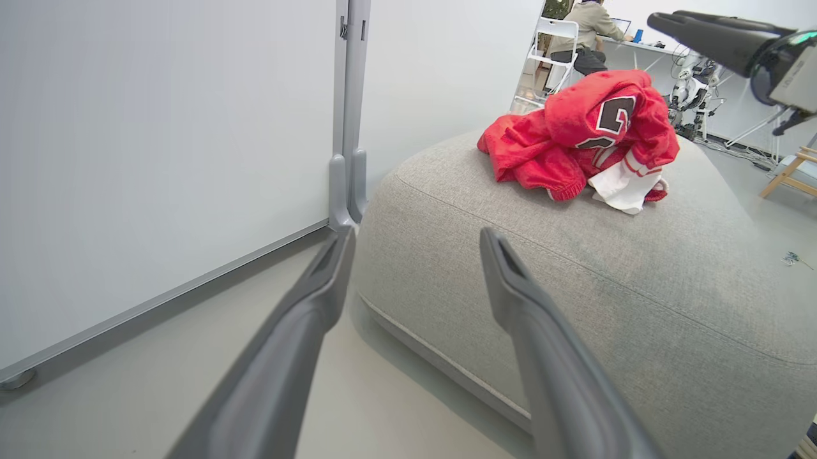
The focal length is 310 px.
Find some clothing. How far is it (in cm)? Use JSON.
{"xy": [600, 26], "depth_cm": 280.4}
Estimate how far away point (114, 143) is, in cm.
36.6
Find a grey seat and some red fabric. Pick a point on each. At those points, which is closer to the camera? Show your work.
Grey seat: pixel (662, 284), depth ≈ 30.9 cm
Red fabric: pixel (528, 142), depth ≈ 39.2 cm
Comparison: 30.9 < 39.2
Answer: grey seat
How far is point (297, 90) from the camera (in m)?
0.543
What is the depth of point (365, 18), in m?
0.593
